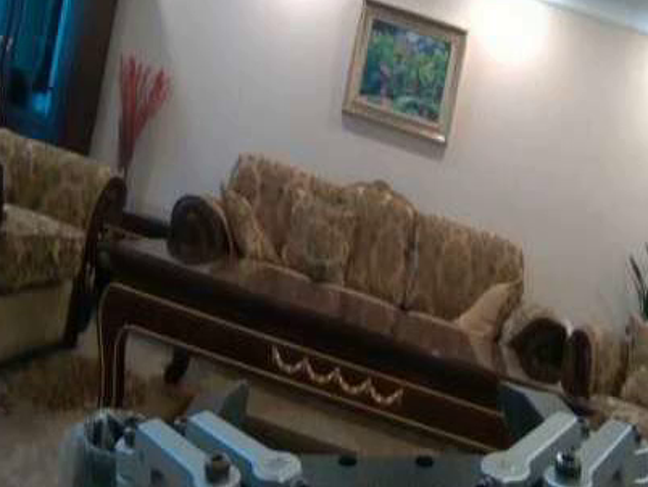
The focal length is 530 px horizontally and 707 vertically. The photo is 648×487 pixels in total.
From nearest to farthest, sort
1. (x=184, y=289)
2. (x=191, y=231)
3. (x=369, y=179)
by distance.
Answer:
(x=184, y=289) < (x=191, y=231) < (x=369, y=179)

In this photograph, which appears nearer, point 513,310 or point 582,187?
point 513,310

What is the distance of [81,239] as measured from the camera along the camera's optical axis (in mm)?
2280

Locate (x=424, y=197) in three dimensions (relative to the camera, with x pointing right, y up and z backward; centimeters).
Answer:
(73.1, 25.2, -373.7)

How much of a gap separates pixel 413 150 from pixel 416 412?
2246 mm

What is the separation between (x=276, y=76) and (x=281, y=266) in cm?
114.3

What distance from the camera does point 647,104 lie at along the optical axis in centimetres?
360.7

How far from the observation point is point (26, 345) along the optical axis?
7.116ft

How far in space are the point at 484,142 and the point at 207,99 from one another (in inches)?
80.01

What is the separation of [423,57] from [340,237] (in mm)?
1205

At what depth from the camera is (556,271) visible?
365.4cm

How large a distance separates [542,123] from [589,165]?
0.400 metres

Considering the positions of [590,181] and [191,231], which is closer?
[191,231]

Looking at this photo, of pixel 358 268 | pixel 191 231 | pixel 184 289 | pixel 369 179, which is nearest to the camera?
pixel 184 289

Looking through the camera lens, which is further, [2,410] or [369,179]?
[369,179]

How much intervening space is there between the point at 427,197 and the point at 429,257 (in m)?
0.456

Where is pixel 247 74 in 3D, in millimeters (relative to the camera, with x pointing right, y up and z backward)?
(-556, 930, -3834)

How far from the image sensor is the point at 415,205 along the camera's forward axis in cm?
374.1

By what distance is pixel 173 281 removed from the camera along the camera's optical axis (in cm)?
178.4

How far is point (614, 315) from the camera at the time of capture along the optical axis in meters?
3.581

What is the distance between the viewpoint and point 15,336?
6.773 feet

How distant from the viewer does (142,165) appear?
3866mm

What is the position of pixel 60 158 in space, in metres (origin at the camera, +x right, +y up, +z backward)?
(-1.221, 0.297, -2.466)
